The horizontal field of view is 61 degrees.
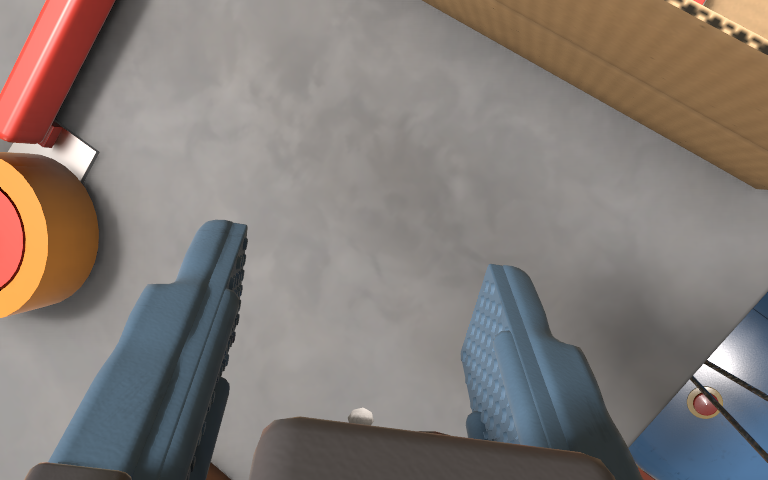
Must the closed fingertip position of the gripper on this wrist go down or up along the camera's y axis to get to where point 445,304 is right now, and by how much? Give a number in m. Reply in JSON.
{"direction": "down", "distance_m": 0.027}

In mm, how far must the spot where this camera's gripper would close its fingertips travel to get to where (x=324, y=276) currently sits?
261

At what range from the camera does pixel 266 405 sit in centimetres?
43.4

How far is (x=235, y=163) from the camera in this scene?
0.422 meters

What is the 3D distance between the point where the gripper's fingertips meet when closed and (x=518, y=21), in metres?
0.185

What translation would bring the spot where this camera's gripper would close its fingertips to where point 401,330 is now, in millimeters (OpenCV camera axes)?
(17, 44, 251)

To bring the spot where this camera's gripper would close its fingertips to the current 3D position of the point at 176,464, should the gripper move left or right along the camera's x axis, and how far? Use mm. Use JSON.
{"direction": "left", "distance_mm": 22}

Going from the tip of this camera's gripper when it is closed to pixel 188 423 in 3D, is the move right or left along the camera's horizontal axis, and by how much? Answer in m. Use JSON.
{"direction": "left", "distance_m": 0.023}

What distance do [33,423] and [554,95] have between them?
431mm

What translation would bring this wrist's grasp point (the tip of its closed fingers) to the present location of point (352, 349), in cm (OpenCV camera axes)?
(-1.5, 5.8, 25.9)

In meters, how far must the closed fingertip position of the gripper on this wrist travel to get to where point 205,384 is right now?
0.061

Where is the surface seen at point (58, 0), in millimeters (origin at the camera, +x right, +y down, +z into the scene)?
(-195, -144, 388)

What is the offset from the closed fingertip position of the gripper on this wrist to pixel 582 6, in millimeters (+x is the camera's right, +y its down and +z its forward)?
(72, -91, 59)

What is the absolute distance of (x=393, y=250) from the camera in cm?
40.5

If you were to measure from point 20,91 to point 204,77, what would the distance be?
111 mm

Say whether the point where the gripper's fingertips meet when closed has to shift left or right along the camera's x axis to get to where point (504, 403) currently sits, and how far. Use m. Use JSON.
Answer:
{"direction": "right", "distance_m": 0.029}

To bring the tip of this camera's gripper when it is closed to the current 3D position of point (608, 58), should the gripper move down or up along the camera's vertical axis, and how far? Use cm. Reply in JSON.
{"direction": "up", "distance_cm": 8.6}

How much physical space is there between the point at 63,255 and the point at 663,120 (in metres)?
0.360

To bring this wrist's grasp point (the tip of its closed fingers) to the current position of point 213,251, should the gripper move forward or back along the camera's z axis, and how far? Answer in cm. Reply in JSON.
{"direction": "back", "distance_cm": 2.4}

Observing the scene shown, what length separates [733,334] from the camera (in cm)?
90.9
